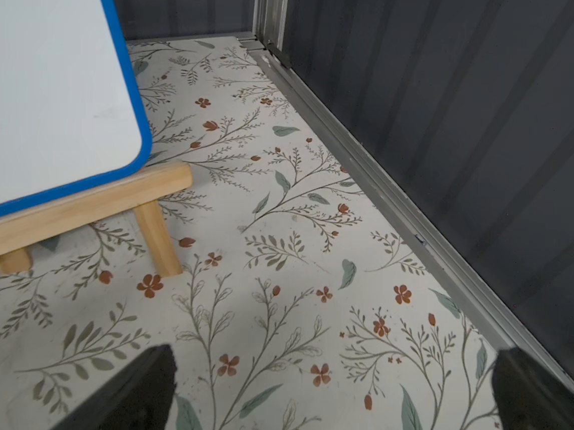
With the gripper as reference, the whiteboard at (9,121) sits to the left.
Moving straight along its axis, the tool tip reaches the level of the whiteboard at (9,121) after 0.090 meters.
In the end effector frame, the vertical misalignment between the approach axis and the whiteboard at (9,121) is 0.036 meters up.
